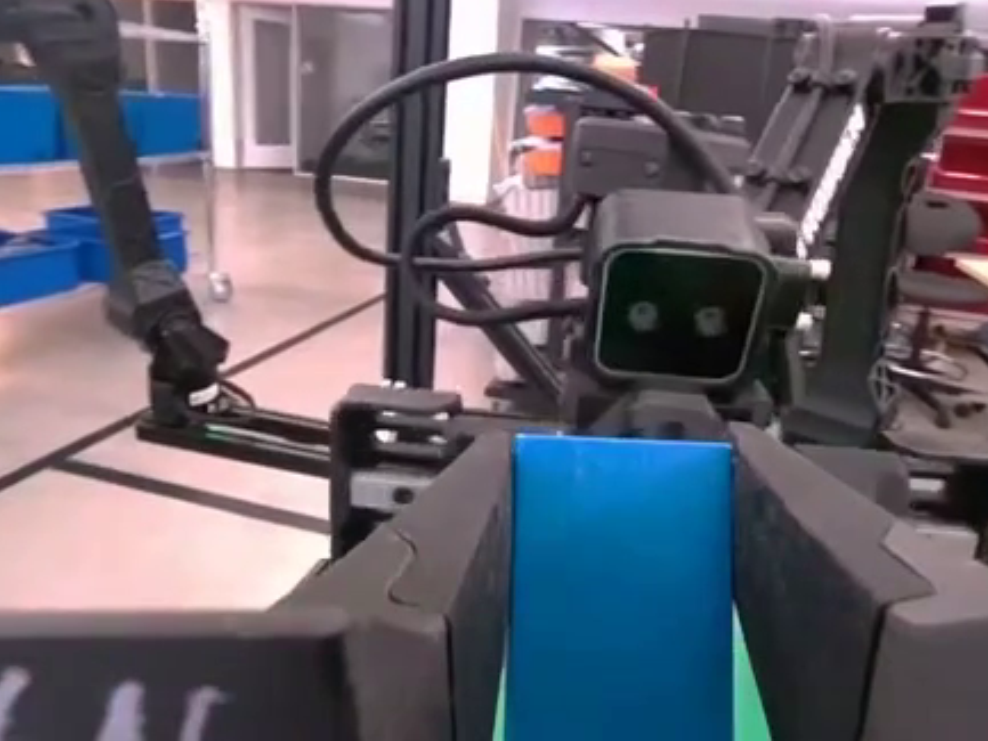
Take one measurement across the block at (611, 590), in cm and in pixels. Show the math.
Actual size ~ 2.7 cm
Edge pixels: (511, 587), (730, 594)
Apparent size = sqrt((730 - 511)**2 + (594 - 587)**2) = 219 px
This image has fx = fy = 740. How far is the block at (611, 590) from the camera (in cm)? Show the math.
Distance = focal length * actual size / apparent size = 740 * 2.7 / 219 = 9.1 cm
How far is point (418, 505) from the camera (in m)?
0.080
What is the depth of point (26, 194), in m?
3.737
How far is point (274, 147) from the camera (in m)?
5.149
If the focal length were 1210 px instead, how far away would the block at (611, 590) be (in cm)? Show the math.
Distance = focal length * actual size / apparent size = 1210 * 2.7 / 219 = 14.9 cm
